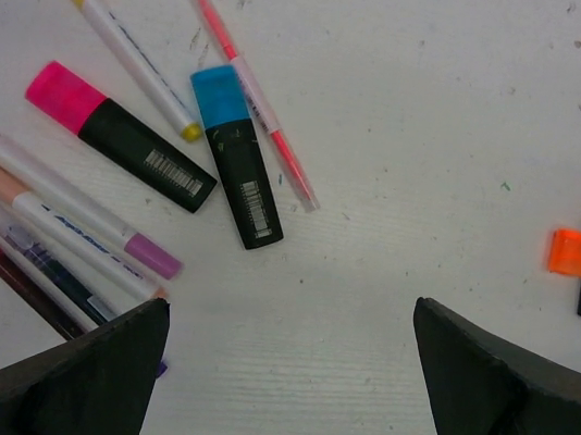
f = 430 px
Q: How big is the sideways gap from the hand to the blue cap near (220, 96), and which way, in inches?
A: left: 1.8 in
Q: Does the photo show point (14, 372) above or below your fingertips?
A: below
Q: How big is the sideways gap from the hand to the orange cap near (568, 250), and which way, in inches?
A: right: 7.2 in
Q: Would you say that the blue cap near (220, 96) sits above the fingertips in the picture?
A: yes
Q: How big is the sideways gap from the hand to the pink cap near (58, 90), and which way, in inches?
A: left: 5.0 in
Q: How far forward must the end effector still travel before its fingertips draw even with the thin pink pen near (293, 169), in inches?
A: 4.8 in
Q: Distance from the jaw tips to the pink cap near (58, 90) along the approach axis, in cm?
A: 12.2 cm
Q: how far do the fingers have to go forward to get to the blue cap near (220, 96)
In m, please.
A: 0.136 m
